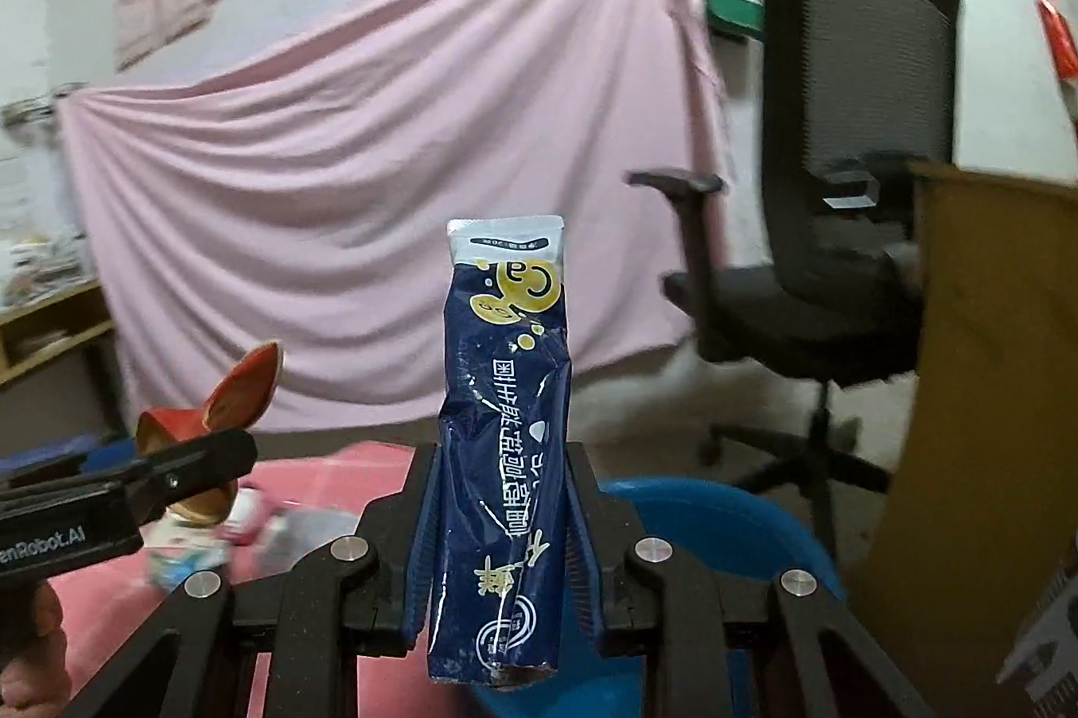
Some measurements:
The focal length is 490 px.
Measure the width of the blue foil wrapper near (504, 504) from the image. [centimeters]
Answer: I'd say 2.9 centimeters.
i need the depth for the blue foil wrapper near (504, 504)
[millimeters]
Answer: Roughly 103 millimeters.
